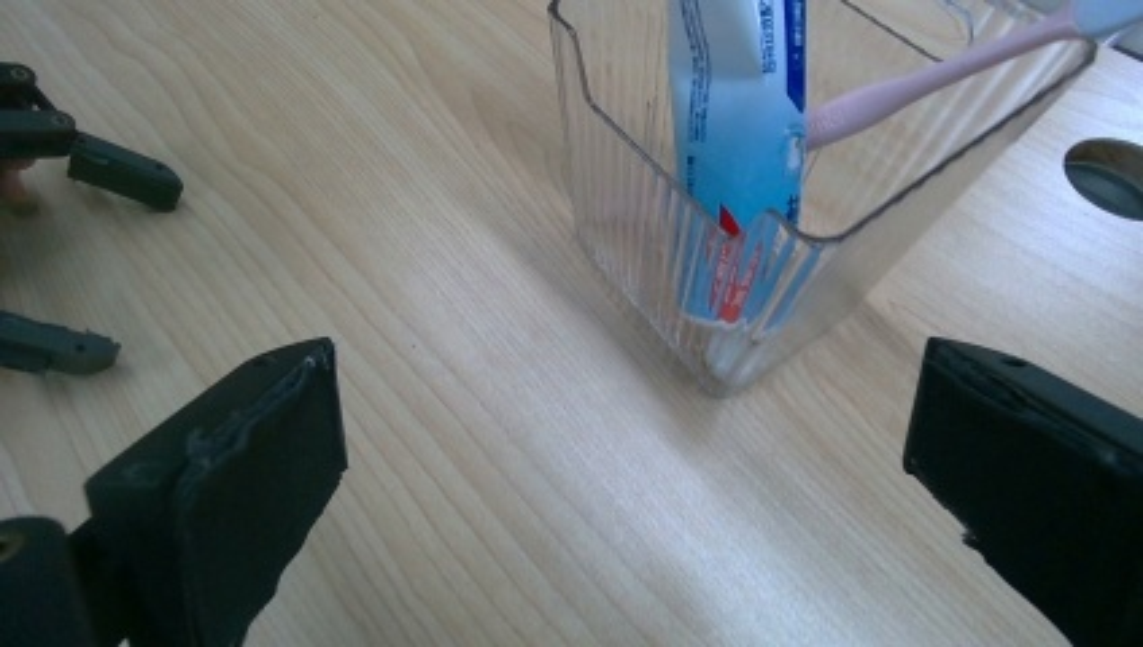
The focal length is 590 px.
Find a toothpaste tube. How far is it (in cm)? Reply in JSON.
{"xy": [737, 60], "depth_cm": 16.7}
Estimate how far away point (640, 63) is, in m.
0.205
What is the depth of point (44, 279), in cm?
25.7
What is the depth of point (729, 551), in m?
0.195
